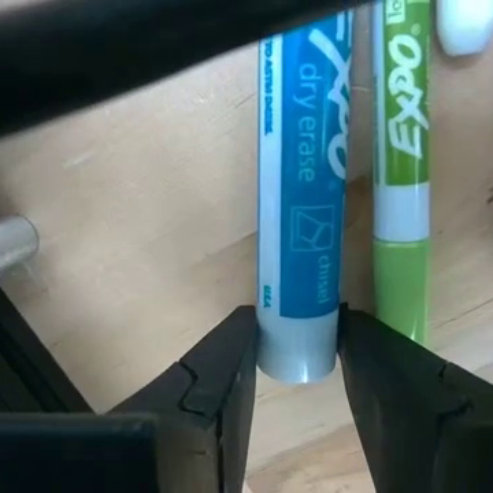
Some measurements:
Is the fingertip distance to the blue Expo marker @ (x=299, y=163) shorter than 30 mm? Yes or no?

No

